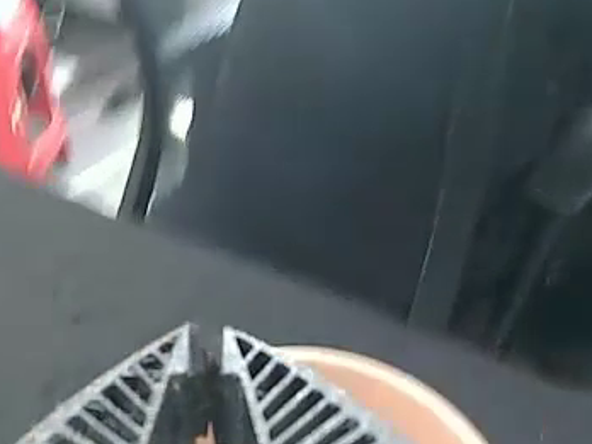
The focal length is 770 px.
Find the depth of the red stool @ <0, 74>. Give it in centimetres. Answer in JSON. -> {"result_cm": 131.9}
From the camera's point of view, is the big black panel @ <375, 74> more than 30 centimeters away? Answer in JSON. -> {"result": true}
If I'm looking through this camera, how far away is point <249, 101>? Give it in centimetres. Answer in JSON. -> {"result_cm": 64.2}
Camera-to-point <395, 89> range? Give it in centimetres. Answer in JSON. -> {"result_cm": 56.4}
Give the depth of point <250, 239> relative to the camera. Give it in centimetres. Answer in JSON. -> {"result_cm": 70.8}
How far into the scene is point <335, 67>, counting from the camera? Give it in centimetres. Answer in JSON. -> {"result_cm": 58.1}
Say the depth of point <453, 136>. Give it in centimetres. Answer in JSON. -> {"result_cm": 55.5}
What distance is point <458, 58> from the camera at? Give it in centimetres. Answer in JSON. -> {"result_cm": 52.7}
